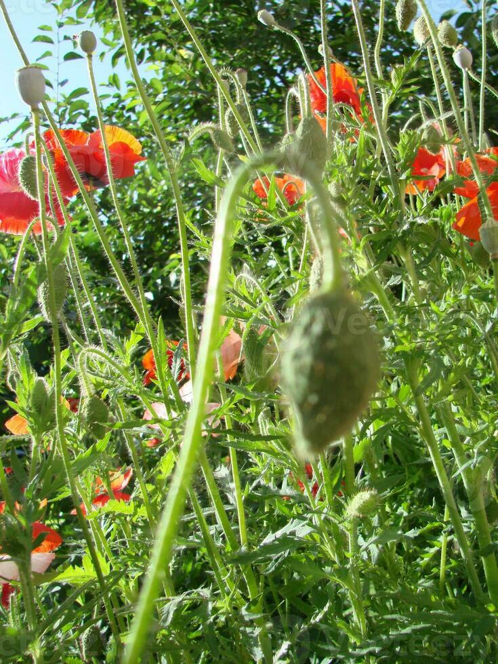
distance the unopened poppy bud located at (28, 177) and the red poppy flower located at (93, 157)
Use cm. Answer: 9.9
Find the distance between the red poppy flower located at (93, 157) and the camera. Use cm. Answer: 67.6
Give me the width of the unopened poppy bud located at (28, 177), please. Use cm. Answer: 1.0
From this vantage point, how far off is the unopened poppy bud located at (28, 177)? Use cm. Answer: 58.3
